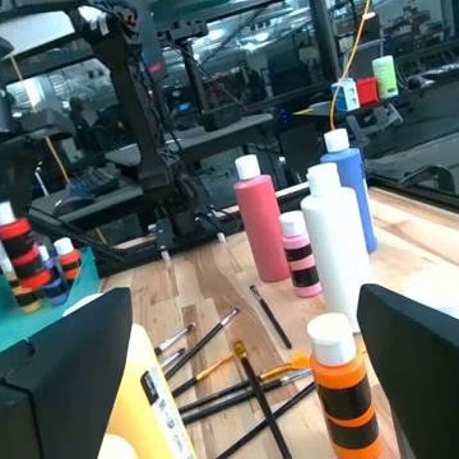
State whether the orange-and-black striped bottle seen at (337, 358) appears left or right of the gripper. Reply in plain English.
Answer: In the photo, the orange-and-black striped bottle seen at (337, 358) is found to the right of the gripper.
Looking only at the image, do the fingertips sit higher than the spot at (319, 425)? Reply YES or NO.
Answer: YES.
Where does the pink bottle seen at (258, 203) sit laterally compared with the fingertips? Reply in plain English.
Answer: The TCP must translate sideways to align with the pink bottle seen at (258, 203), by 4.3cm right.
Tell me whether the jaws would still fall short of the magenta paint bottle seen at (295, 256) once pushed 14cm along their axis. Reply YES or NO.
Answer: YES
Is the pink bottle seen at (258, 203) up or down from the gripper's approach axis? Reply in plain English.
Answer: To aim directly at the pink bottle seen at (258, 203), the end effector must shift, in its own frame, down.
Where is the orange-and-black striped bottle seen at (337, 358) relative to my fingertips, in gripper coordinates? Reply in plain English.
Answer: The fingertips will meet the orange-and-black striped bottle seen at (337, 358) after a gripper-frame move of 6.3cm right, 10.4cm down and 10.9cm forward.
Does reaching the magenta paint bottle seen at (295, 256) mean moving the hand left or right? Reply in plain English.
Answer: From the hand's current position, the magenta paint bottle seen at (295, 256) is to the right.
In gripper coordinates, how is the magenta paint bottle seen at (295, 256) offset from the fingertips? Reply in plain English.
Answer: In the end effector's own frame, reaching the magenta paint bottle seen at (295, 256) takes a move of 8.1cm right, 13.9cm down and 33.7cm forward.
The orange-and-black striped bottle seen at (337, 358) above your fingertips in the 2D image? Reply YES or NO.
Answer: NO.
